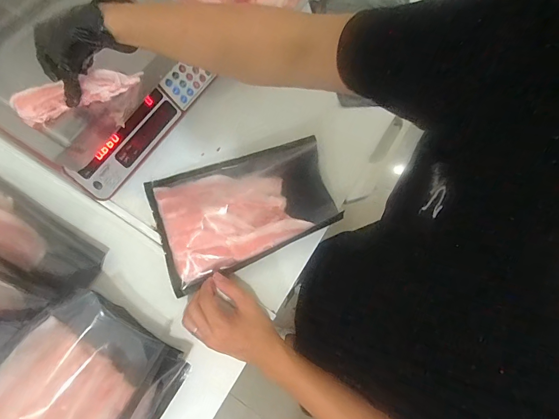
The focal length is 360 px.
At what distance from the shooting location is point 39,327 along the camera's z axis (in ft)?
1.387

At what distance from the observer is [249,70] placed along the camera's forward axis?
0.442 meters

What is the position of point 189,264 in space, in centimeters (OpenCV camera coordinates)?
(-13.9, 8.4, 53.3)

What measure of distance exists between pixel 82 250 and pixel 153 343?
0.593 ft

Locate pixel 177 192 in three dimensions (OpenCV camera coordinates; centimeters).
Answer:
(-17.1, -2.8, 57.6)

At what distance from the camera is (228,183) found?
1.961ft

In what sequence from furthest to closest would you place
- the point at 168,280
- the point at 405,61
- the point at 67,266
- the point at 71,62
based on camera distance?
1. the point at 168,280
2. the point at 67,266
3. the point at 71,62
4. the point at 405,61

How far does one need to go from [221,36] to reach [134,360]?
40.4cm

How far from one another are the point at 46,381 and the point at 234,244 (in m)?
0.297

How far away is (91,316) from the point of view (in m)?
0.434

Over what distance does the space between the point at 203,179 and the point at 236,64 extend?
0.217 m

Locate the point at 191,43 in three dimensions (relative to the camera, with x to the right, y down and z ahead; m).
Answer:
(-0.107, -0.198, 0.418)

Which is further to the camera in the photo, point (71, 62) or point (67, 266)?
point (67, 266)

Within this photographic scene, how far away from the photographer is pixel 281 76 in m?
0.443

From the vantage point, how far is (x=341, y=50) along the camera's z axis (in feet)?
1.205

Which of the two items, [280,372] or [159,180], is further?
[159,180]

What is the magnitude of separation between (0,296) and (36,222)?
0.143 meters

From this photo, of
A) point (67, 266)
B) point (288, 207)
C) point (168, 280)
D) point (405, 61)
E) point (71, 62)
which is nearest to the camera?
point (405, 61)

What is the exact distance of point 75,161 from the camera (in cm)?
50.2

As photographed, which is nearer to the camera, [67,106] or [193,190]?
[67,106]

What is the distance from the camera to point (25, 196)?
54.8 centimetres

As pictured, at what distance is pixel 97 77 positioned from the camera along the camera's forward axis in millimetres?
509

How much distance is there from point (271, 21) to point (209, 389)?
0.494 meters
